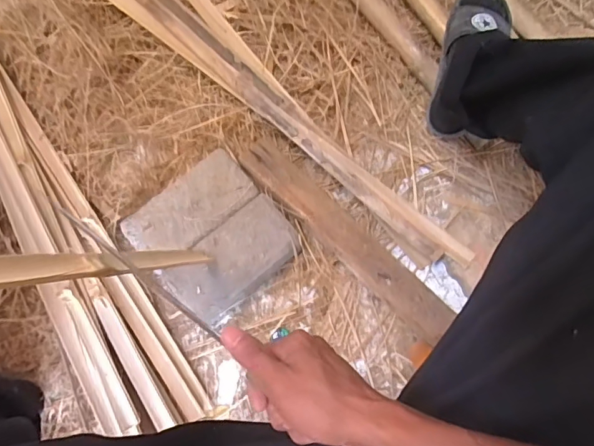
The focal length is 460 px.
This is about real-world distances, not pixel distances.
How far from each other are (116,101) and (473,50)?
1.908 ft

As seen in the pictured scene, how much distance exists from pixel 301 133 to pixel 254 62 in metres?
0.157

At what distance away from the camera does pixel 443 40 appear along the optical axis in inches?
30.86

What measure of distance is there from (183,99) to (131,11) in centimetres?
17.2

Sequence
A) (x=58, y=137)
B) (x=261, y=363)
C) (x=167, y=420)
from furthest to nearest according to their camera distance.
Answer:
(x=58, y=137) > (x=167, y=420) > (x=261, y=363)

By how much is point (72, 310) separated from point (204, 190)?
0.268 m

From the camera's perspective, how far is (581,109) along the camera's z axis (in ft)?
1.217

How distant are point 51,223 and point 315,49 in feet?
1.738

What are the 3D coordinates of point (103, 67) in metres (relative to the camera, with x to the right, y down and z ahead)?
(-0.323, -0.260, 0.776)

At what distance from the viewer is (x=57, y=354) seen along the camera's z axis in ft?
2.418

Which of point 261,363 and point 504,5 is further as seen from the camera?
point 504,5

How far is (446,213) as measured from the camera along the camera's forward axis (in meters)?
0.779

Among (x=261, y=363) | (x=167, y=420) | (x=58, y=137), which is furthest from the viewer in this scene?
(x=58, y=137)

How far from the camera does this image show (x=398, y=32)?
2.632 ft

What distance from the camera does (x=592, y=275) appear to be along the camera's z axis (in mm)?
329

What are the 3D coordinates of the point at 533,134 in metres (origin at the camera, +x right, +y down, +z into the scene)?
(0.226, -0.084, 0.427)

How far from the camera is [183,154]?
0.812 metres

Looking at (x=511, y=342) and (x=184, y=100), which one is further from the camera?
(x=184, y=100)

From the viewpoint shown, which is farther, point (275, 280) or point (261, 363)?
point (275, 280)

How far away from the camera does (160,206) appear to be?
741 millimetres

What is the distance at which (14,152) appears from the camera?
0.749 meters

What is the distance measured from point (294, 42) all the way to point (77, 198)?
17.84 inches

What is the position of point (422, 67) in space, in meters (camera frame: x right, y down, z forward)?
(0.220, -0.272, 0.789)
